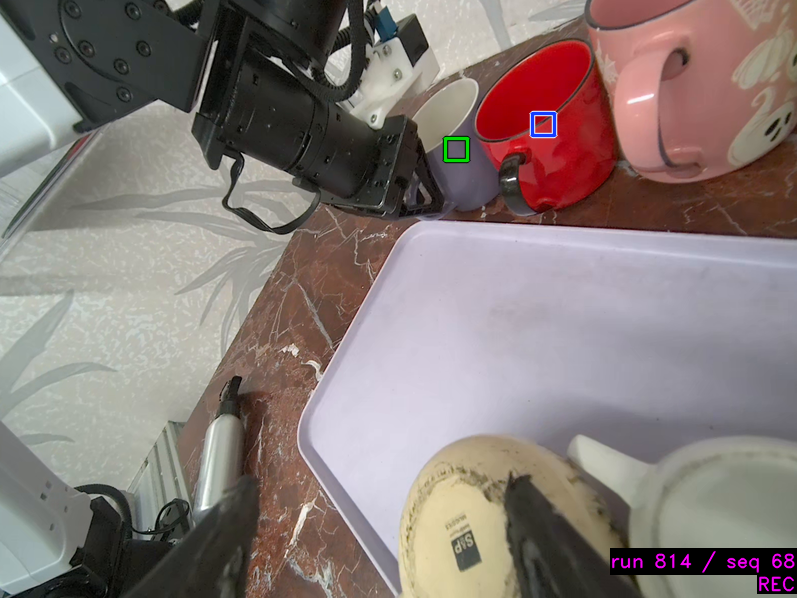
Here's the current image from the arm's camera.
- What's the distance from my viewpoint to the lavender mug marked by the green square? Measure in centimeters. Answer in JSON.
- {"answer_cm": 30}
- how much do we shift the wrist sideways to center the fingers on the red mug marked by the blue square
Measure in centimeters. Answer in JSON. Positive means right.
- {"right_cm": 11}
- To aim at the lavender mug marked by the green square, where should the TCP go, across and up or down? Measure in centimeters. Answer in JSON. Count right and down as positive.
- {"right_cm": 7, "down_cm": -6}
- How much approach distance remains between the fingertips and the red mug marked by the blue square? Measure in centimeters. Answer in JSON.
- {"answer_cm": 19}
